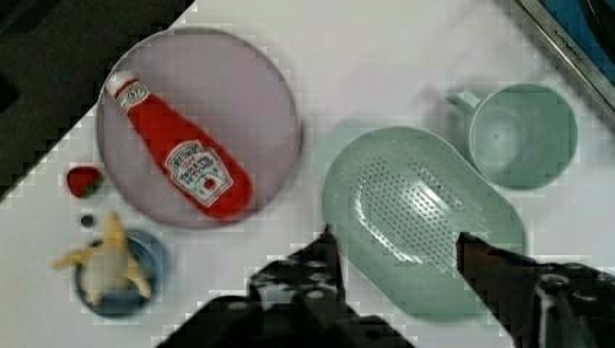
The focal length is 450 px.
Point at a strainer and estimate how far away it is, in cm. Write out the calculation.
Pixel: (421, 218)
Opposite edges: (368, 279), (475, 171)
Size in pixels = √((475 − 368)² + (279 − 171)²) = 152 px
True size ≈ 18.2 cm
Depth = focal length × true size / size in pixels = 450 × 18.2 / 152 = 53.9 cm
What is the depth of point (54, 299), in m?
0.58
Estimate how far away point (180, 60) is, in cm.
57.5
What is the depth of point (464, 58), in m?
0.59
